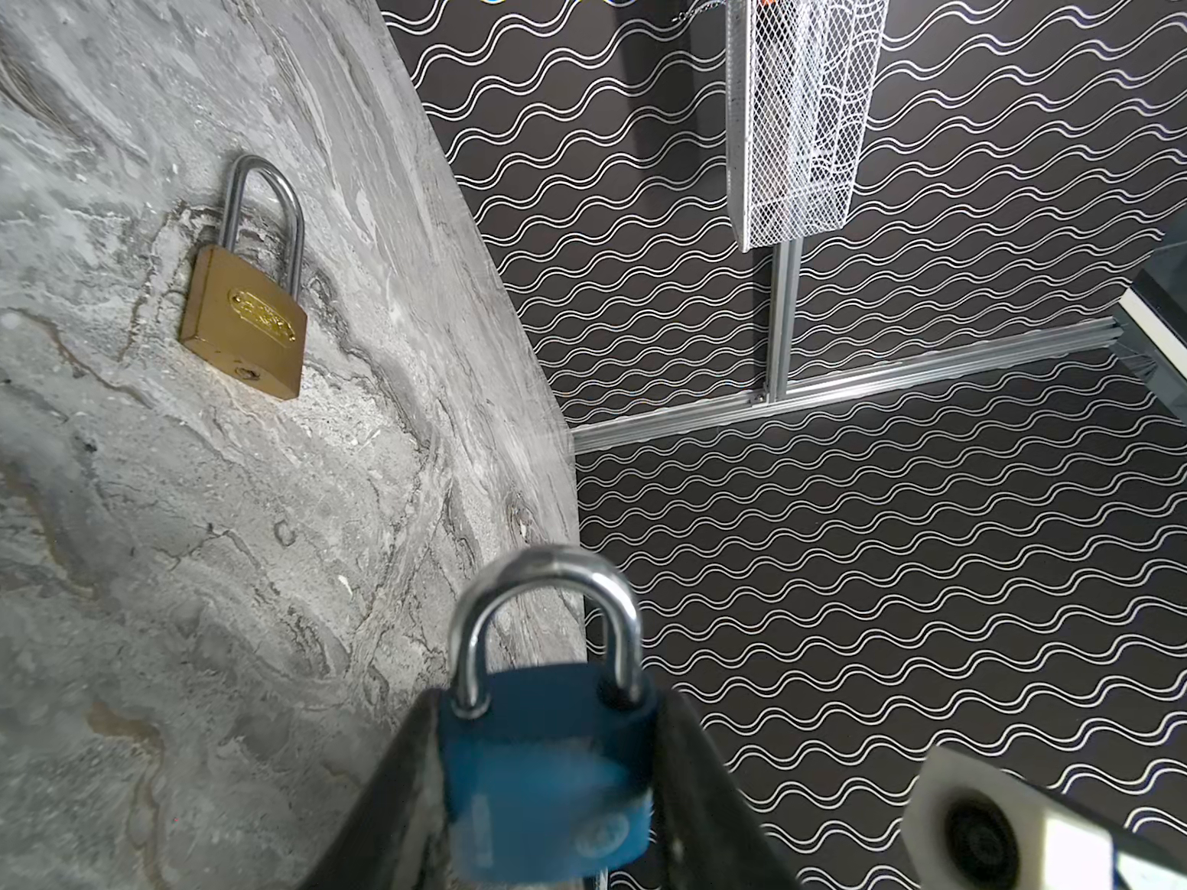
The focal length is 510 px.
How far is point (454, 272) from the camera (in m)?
0.533
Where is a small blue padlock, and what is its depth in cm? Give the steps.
Location: (546, 731)
Opposite edges: (440, 714), (655, 714)
Size in the image = 655 - 440 = 215 px
True size ≈ 3.5 cm
Distance = focal length · true size / size in the image = 510 · 3.5 / 215 = 8.3 cm
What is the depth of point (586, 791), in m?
0.085
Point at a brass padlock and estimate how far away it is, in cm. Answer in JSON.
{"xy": [245, 323], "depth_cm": 22.6}
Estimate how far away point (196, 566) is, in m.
0.199
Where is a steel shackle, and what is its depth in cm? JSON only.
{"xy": [546, 565], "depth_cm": 7.8}
